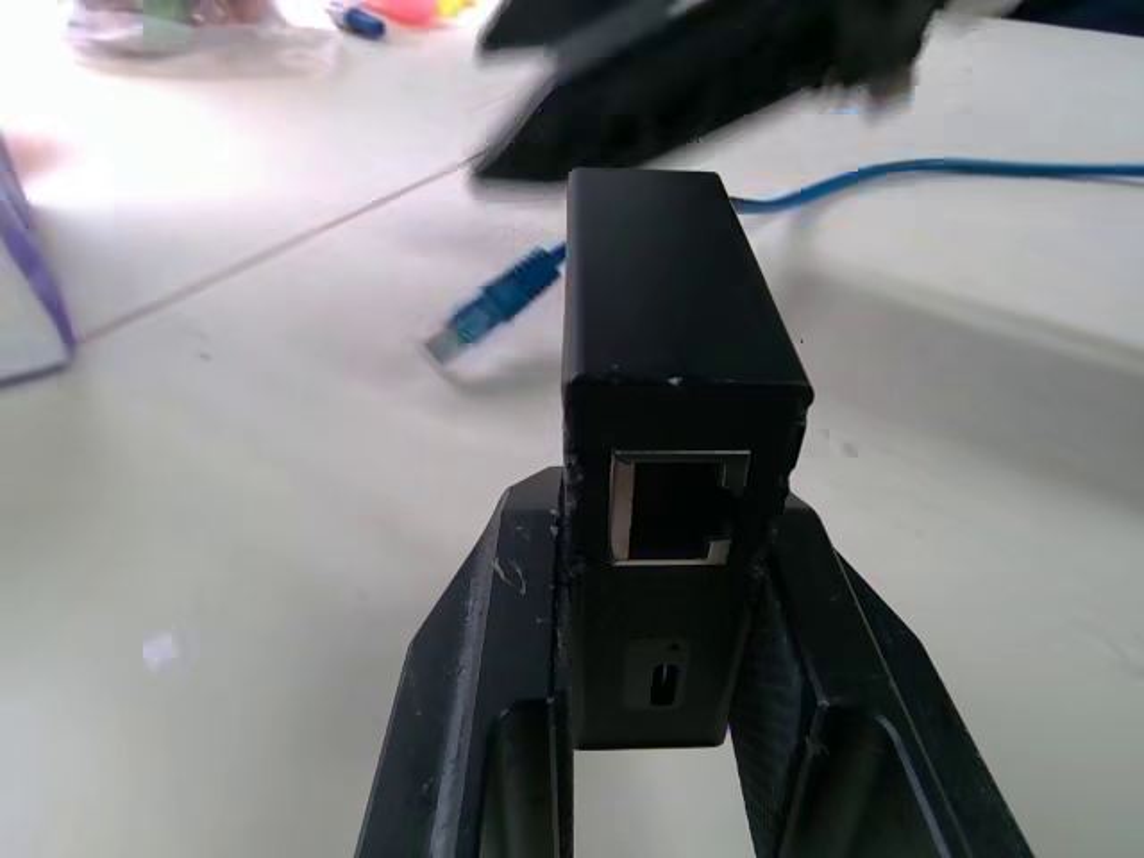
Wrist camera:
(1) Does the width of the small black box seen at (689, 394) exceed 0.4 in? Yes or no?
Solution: yes
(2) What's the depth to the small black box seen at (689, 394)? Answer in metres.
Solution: 0.062
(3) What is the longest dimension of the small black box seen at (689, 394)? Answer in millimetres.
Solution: 74
